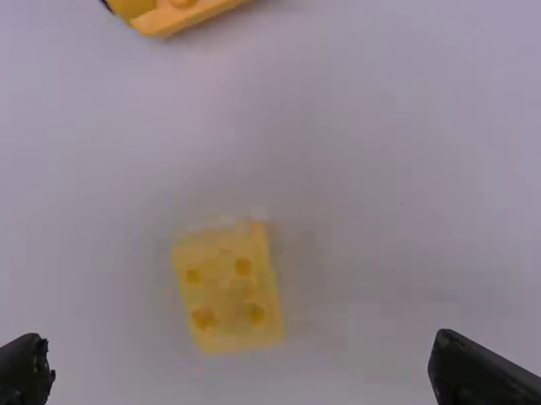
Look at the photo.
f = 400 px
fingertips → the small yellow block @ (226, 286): 1.5 inches
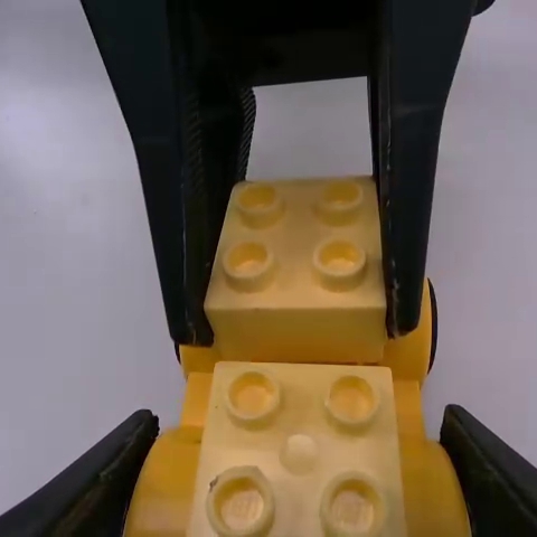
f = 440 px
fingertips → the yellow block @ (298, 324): 1.3 inches
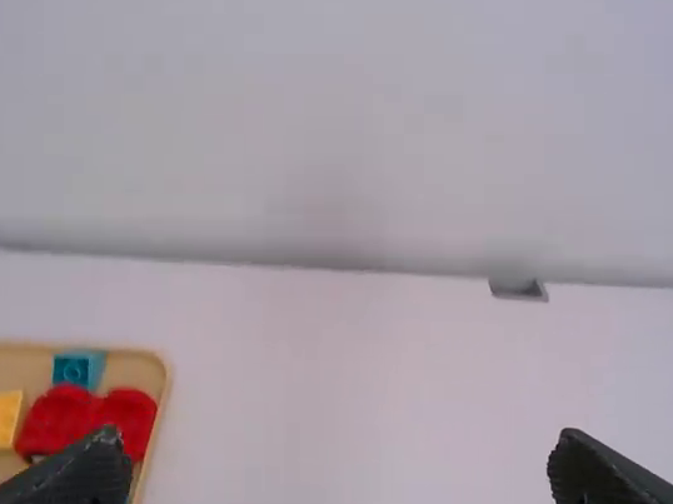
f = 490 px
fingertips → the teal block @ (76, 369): 15.2 inches
